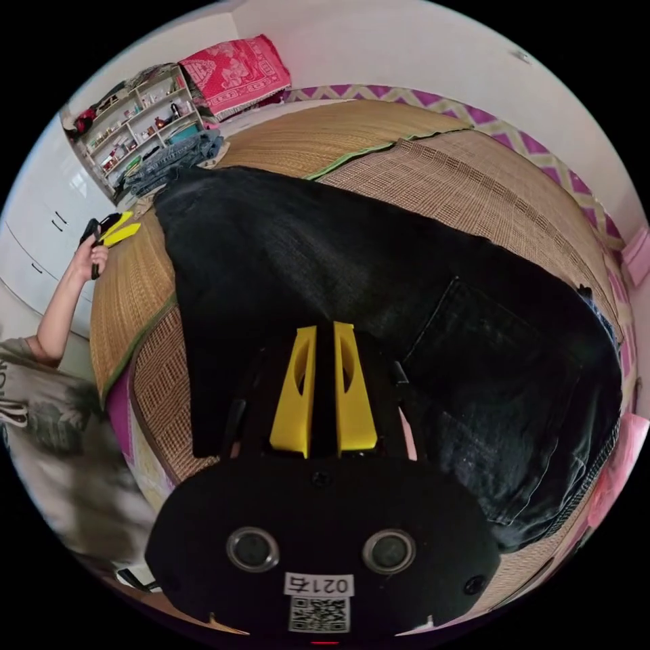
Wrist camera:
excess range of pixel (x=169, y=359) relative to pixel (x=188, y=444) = 1.8 inches
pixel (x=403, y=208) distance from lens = 12.0 inches
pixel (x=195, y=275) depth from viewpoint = 11.7 inches
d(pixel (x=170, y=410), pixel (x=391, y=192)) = 22.8 inches
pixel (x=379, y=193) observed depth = 13.5 inches
